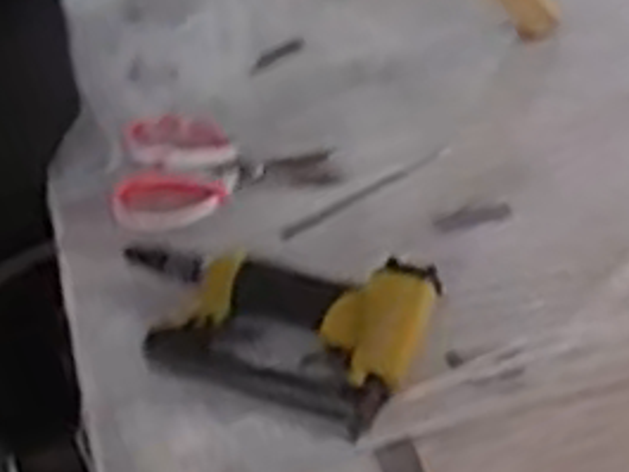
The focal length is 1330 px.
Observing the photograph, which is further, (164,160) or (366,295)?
(164,160)

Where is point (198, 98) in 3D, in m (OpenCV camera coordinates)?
(-0.101, -0.119, 1.155)

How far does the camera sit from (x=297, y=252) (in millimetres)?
1053

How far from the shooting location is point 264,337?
99.1 cm

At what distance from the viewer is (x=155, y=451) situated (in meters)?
0.961

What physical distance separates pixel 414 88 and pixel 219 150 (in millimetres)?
178

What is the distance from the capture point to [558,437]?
0.933m

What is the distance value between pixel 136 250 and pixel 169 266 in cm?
3.2

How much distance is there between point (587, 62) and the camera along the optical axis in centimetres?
112.3

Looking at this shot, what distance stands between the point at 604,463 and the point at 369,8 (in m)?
0.473

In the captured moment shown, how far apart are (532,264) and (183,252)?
10.63 inches

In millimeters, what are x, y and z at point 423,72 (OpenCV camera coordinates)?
(95, -142, 1146)

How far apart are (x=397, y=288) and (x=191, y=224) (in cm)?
18.8

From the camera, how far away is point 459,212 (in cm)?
105.7

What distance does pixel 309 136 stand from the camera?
3.667 ft

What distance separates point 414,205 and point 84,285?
0.267m

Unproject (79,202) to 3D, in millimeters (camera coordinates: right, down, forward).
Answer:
(-196, -28, 1116)

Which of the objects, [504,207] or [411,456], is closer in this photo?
[411,456]

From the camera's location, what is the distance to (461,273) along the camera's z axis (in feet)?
3.347

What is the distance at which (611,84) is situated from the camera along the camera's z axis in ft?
3.623

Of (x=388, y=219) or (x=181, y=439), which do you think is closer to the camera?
(x=181, y=439)
